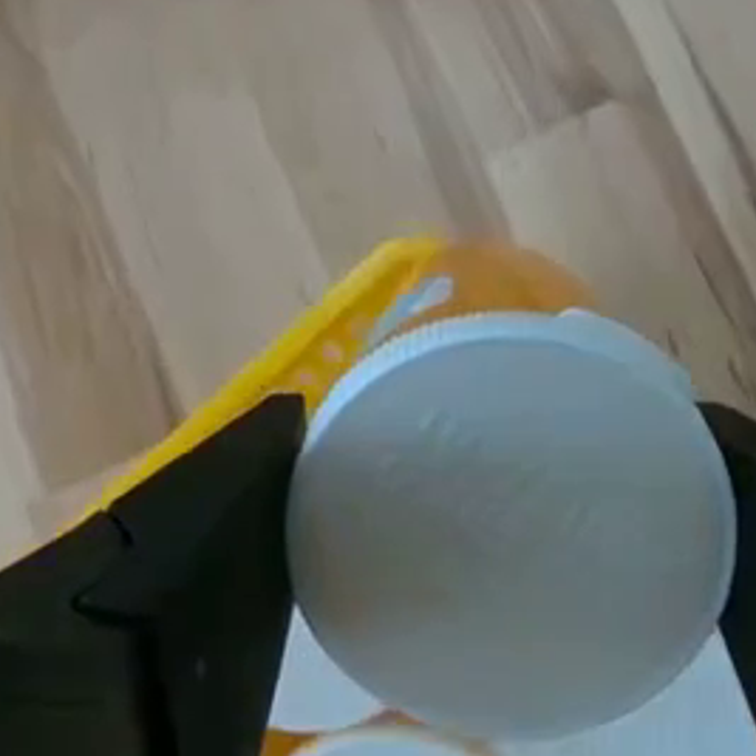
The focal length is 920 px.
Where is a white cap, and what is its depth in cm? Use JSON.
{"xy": [511, 508], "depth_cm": 9.2}
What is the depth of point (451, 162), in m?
0.22
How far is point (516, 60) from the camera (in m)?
0.22
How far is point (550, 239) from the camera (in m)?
0.22
